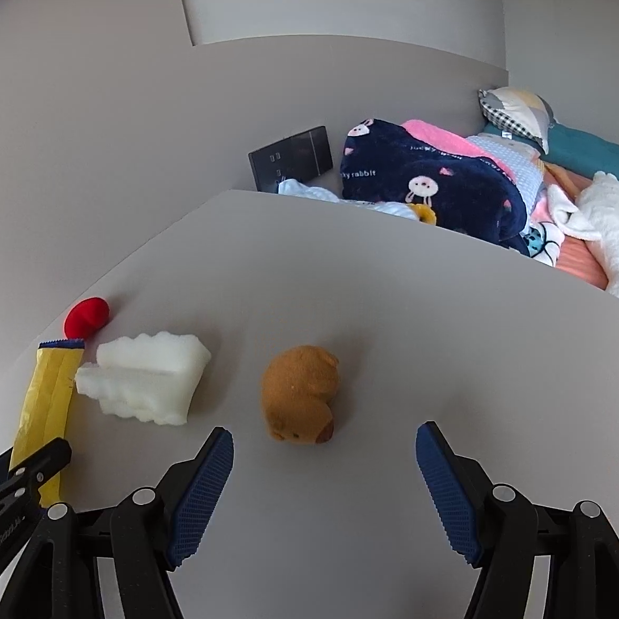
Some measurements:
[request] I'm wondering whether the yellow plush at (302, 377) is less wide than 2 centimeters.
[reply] No.
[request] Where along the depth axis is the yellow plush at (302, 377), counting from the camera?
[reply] 14.1 centimeters.
